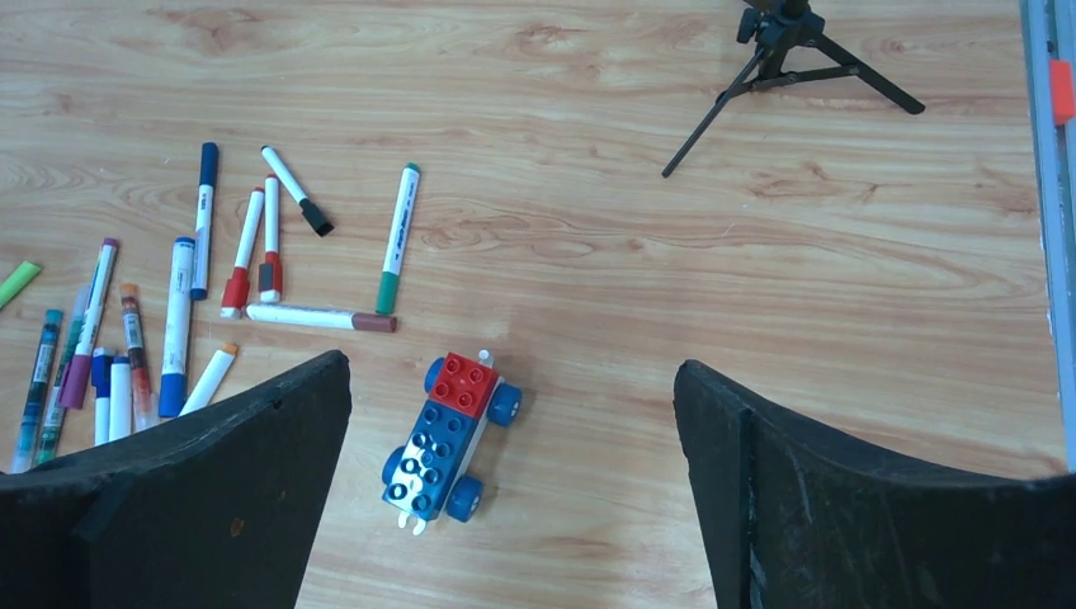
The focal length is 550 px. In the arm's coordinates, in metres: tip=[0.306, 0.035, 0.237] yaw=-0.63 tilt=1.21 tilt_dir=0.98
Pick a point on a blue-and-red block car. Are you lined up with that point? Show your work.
Blue-and-red block car: pixel (472, 399)
Where the gripper would land if lowered straight down: (568, 438)
Gap right in the picture ~ -0.054 m
Gap up in the picture ~ 0.020 m
Picture right, in the arm's axes = (cos(yaw), sin(yaw)) = (cos(-0.63), sin(-0.63)) = (0.808, -0.589)
Picture up, in the arm's axes = (-sin(yaw), cos(yaw)) = (0.589, 0.808)
Move = gap right * picture right + gap up * picture up = -0.054 * (0.808, -0.589) + 0.020 * (0.589, 0.808) = (-0.032, 0.048) m
Goal = tip + move = (0.306, 0.035) + (-0.032, 0.048) = (0.274, 0.083) m
Distance to move = sqrt((-0.032)**2 + 0.048**2) = 0.058 m
Lined up (within 0.02 m)? 0.058 >= 0.02, so no
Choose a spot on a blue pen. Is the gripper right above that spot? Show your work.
Blue pen: pixel (211, 152)
Where the gripper would land if lowered straight down: (568, 438)
Gap right in the picture ~ -0.299 m
Gap up in the picture ~ 0.241 m
Picture right, in the arm's axes = (cos(yaw), sin(yaw)) = (cos(-0.63), sin(-0.63)) = (0.808, -0.589)
Picture up, in the arm's axes = (-sin(yaw), cos(yaw)) = (0.589, 0.808)
Move = gap right * picture right + gap up * picture up = -0.299 * (0.808, -0.589) + 0.241 * (0.589, 0.808) = (-0.100, 0.371) m
Goal = tip + move = (0.306, 0.035) + (-0.100, 0.371) = (0.206, 0.406) m
Distance to move = sqrt((-0.100)**2 + 0.371**2) = 0.384 m
Lined up (within 0.02 m)? 0.384 >= 0.02, so no
